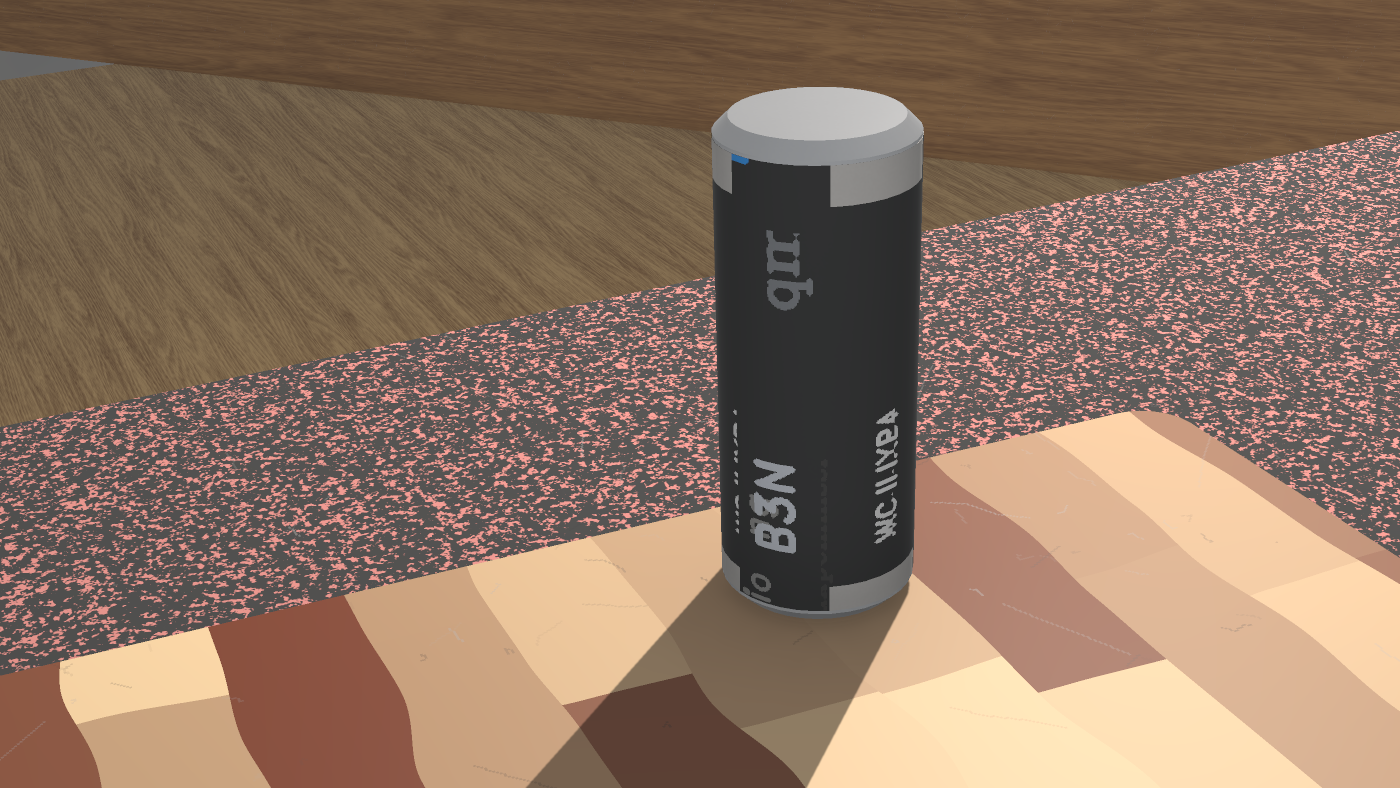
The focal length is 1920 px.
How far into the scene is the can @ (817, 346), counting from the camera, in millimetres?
478 millimeters.
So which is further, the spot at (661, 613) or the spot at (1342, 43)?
The spot at (1342, 43).
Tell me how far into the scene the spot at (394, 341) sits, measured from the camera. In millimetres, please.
3053 millimeters.
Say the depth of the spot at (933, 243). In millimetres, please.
774 millimeters.
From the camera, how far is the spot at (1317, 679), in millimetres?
485 millimeters.
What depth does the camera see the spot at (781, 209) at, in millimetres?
465 millimeters.
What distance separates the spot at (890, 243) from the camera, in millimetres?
473 millimeters.
